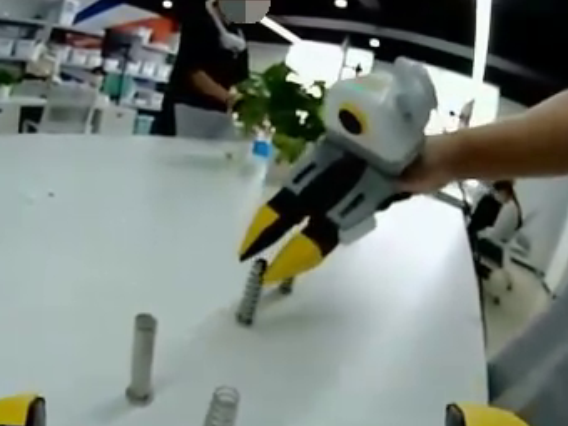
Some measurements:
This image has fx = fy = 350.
**Question:** Tell me the distance between point 453,151 and point 139,370. Use centimeters.
**Answer:** approx. 30.4 centimeters

**Question:** between point 431,420 and point 453,151 which is further from camera
**Answer:** point 453,151

**Question:** How far is point 365,137 located from point 114,390 in centimeters?
**Answer:** approx. 24.1 centimeters

**Question:** At what distance from the camera does point 515,96 appear in centimeters?
**Answer:** approx. 390.2 centimeters

